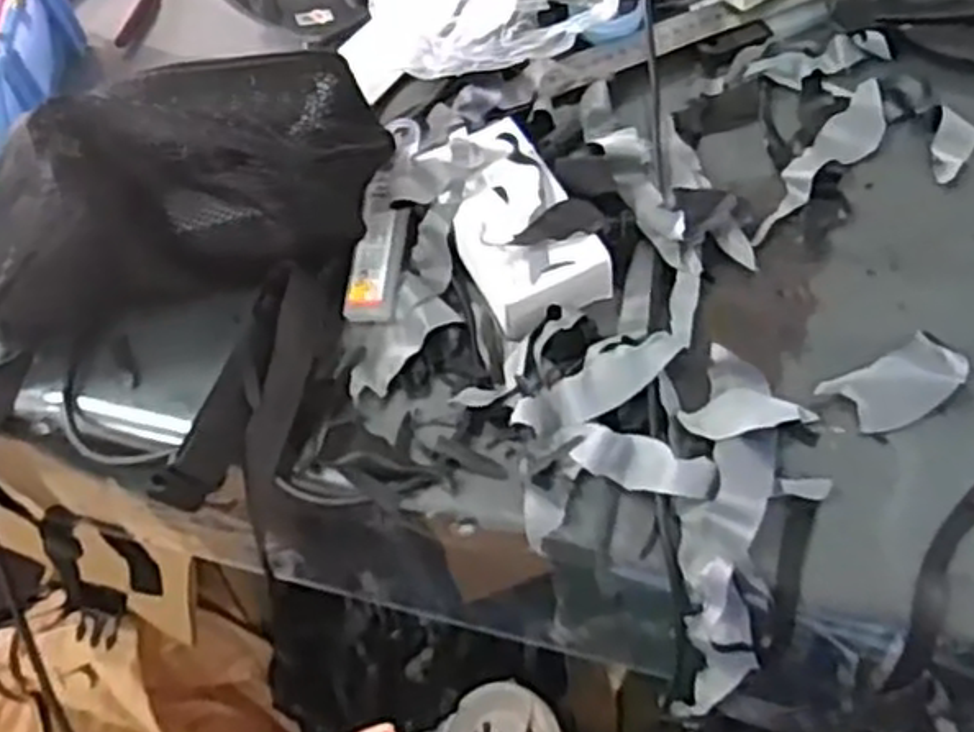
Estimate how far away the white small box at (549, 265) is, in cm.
54.4
